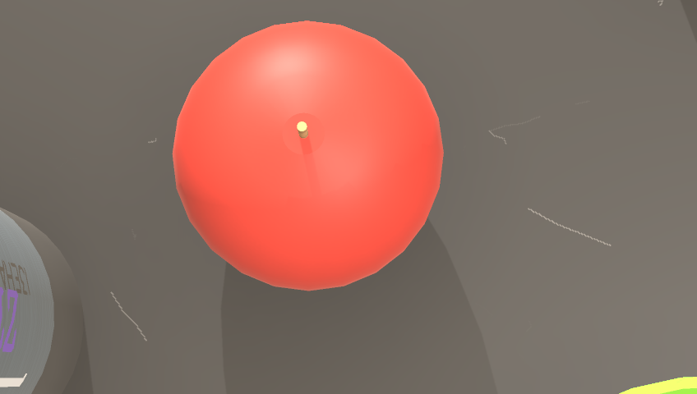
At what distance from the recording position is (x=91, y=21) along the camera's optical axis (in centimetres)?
42.1

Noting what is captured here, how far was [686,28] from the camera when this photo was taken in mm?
419

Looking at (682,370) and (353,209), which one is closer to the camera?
(353,209)

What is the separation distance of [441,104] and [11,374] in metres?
0.159

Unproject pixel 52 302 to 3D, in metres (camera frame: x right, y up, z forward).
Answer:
(-0.082, -0.029, 0.367)

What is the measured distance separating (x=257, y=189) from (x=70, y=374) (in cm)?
10.1

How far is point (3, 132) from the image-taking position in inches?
16.40

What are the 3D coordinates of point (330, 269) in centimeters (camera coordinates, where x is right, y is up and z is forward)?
(-0.5, -2.0, 35.9)

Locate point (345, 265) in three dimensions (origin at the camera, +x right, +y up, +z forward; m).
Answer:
(-0.001, -0.019, 0.359)

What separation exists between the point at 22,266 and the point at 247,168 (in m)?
0.063

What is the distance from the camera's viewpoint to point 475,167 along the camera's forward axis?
1.358 feet

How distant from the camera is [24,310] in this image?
1.102ft

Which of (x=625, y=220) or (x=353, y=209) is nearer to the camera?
(x=353, y=209)

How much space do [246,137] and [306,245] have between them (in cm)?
3.3

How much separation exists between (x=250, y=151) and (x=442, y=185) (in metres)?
0.087

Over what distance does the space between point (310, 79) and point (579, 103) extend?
0.351 ft

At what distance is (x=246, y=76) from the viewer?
13.86 inches

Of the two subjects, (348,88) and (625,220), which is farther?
(625,220)

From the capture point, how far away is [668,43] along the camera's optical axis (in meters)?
0.419

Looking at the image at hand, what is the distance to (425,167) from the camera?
35.9 cm

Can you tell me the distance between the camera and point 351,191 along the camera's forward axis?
0.346 meters
